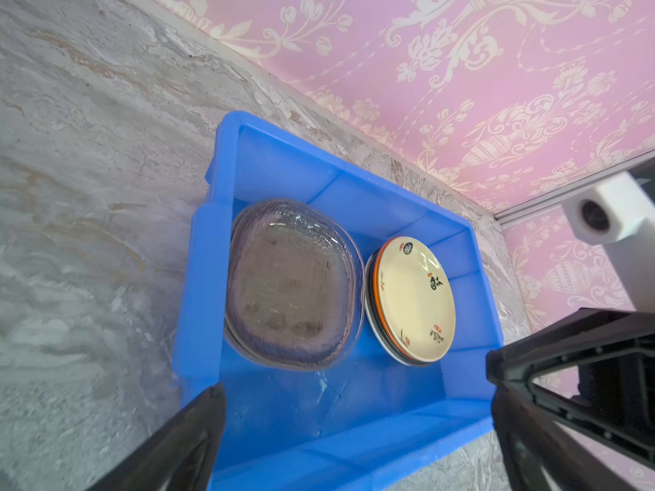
Does the cream plate near <415, 299> show up to the left of the hand in the frame? no
To get to the cream plate near <415, 299>, what vertical direction in the photo does the blue plastic bin near <349, 425> need to move in? up
Is advancing the gripper 50 centimeters too little to take its fingertips up to the cream plate near <415, 299>? no
